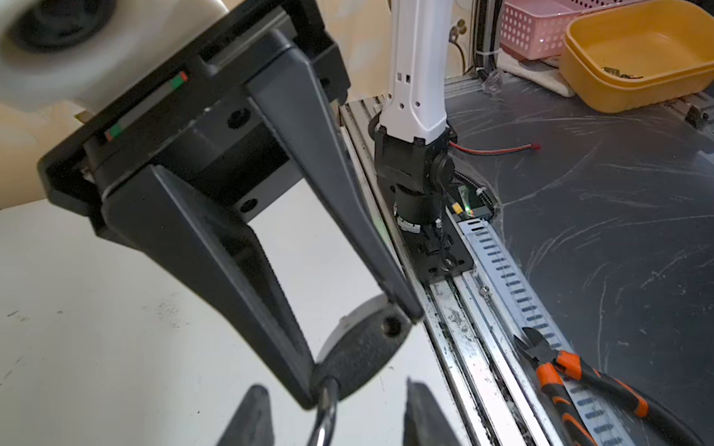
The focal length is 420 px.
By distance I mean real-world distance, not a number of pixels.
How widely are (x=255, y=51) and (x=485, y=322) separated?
0.427 meters

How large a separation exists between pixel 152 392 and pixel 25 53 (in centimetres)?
47.8

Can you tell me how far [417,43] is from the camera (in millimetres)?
395

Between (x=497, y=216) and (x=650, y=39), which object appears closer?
(x=497, y=216)

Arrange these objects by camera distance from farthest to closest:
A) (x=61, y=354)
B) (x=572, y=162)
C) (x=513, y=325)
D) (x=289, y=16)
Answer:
(x=572, y=162), (x=61, y=354), (x=513, y=325), (x=289, y=16)

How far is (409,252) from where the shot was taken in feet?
1.784

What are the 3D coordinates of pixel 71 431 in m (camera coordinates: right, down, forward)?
(-0.296, 0.198, 0.449)

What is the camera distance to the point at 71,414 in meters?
0.459

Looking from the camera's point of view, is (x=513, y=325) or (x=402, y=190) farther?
(x=402, y=190)

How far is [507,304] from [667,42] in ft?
1.972

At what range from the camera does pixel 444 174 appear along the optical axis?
18.82 inches

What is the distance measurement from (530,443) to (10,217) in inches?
31.56

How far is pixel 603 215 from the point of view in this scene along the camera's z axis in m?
0.560

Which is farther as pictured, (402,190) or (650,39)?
(650,39)

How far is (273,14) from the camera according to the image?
0.128 meters

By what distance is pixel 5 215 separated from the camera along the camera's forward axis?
0.681 meters

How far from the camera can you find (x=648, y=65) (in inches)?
28.61

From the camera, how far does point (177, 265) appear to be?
0.116 metres

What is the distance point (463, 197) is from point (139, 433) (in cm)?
46.5

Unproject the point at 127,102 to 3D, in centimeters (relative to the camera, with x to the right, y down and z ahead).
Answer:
(-6.8, -3.4, 11.9)

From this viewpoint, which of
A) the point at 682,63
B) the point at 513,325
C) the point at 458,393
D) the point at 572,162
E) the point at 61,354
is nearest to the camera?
the point at 458,393

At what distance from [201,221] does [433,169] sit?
38.3 cm

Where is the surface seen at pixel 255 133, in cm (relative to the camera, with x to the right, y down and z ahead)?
(-3.3, -2.8, 13.3)
